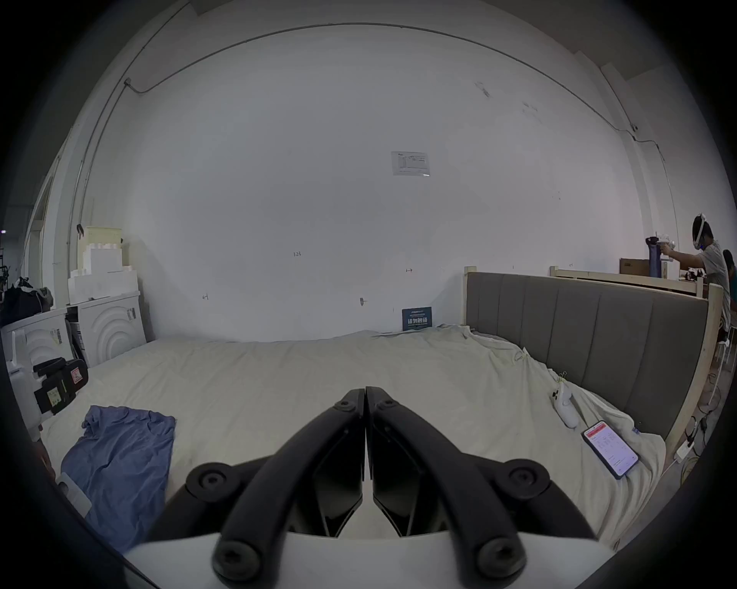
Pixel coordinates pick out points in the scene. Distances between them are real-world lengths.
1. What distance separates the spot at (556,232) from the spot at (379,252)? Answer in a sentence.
I get 56 in.
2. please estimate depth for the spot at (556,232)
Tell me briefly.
49 in.
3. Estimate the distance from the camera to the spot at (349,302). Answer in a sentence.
The camera is 47 in from the spot at (349,302).
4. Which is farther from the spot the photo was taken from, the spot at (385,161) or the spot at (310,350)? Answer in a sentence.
My answer is the spot at (385,161).
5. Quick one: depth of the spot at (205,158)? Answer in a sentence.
The spot at (205,158) sits about 39 in away.
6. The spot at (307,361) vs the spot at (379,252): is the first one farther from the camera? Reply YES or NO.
NO
